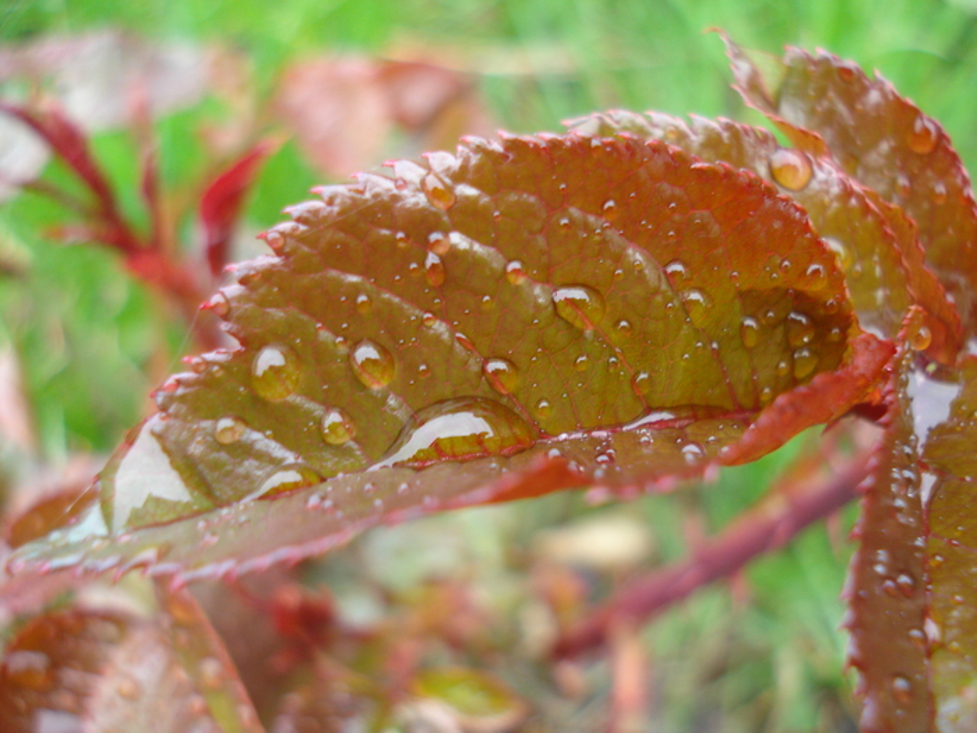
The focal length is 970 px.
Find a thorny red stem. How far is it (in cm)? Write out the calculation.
Pixel: (718, 556)
Edge pixels: (553, 654), (866, 467)
Apparent size = √((866 − 553)² + (654 − 467)²) = 365 px
Actual size ≈ 2.8 cm
Distance from the camera = focal length × actual size / apparent size = 970 × 2.8 / 365 = 7.4 cm
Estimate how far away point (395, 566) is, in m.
0.097
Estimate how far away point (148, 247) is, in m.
0.066
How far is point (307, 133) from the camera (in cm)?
9.6
